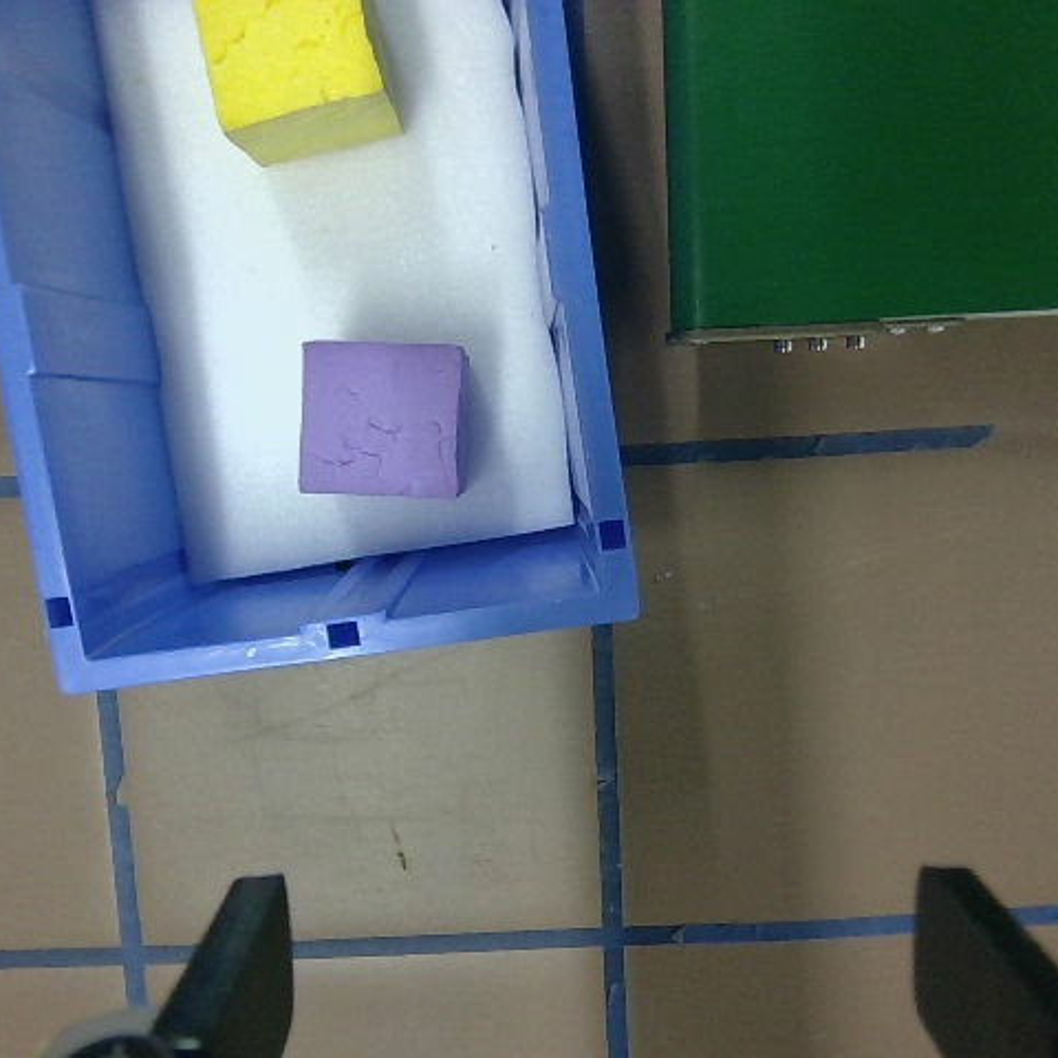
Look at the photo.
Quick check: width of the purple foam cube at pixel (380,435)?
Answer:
5.9 cm.
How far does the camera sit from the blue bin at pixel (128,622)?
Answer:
37.6 cm.
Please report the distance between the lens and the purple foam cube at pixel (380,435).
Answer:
39.0 cm.
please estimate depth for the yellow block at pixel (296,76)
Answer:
36.5 cm.
